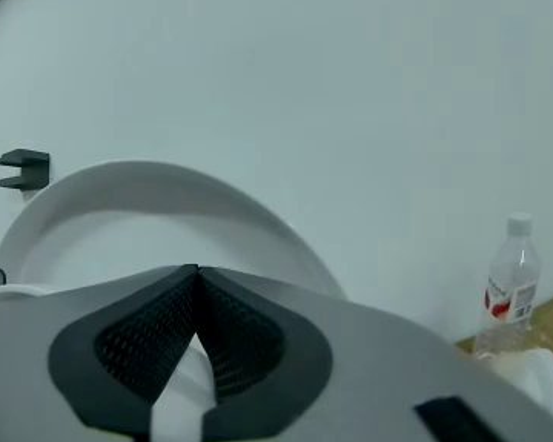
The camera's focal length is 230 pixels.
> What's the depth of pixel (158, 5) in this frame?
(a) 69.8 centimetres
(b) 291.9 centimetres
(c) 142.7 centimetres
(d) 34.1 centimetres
(d) 34.1 centimetres
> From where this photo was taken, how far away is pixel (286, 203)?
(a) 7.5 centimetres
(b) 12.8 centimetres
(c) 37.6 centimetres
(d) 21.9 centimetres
(c) 37.6 centimetres
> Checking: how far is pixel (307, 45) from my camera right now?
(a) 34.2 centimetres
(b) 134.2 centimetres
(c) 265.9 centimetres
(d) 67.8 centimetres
(a) 34.2 centimetres
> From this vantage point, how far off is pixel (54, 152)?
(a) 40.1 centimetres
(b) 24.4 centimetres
(a) 40.1 centimetres
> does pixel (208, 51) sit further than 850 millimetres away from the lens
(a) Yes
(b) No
(b) No
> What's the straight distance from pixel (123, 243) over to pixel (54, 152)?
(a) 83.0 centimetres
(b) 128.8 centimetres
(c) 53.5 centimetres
(c) 53.5 centimetres
